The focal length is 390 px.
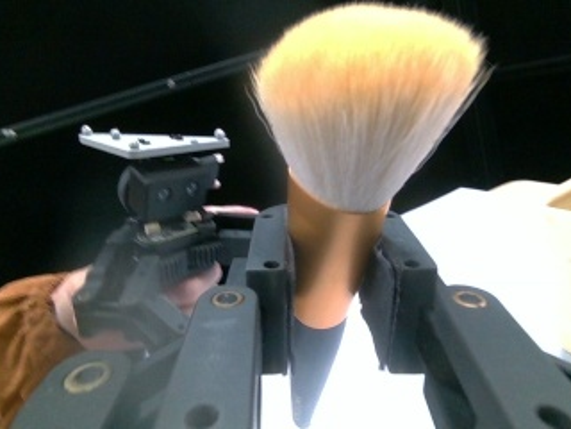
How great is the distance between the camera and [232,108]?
3.971 feet

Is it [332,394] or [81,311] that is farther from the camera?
[332,394]

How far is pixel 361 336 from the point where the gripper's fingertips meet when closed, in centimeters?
25.8

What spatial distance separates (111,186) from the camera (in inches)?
45.18

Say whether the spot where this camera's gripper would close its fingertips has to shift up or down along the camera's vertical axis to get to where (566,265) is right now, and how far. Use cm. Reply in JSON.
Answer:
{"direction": "down", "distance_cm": 2.3}

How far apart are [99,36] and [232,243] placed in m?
1.081

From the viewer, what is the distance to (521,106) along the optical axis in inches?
46.56

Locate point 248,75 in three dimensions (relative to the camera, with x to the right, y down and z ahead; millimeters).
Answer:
(-113, -431, 1205)

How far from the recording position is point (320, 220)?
8.0 centimetres

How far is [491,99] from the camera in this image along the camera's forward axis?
1.238 m

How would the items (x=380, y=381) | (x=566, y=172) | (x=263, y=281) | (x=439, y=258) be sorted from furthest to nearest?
(x=566, y=172) → (x=439, y=258) → (x=380, y=381) → (x=263, y=281)

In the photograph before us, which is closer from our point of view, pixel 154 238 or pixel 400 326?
pixel 400 326

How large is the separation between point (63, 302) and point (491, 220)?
0.451 meters

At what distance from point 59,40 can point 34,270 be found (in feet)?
2.145

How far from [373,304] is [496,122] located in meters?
1.393

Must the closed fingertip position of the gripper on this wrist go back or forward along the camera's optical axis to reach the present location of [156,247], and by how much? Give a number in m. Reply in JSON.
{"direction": "forward", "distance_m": 0.106}

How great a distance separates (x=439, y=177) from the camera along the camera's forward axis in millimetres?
1236

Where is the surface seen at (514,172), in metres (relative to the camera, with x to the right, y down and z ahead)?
(0.764, -0.140, 1.274)

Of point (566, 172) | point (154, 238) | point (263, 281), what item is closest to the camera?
point (263, 281)

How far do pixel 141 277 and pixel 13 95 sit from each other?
3.677 feet

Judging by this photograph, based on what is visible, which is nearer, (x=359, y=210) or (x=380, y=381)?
(x=359, y=210)

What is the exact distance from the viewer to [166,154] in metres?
0.227

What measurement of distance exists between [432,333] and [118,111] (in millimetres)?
1208

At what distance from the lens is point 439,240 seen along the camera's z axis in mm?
461

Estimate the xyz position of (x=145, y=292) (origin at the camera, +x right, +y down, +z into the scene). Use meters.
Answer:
(-0.064, 0.035, 0.177)

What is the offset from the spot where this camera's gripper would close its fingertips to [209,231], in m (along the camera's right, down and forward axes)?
(-0.057, 0.004, 0.129)

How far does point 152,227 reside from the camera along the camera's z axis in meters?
0.227
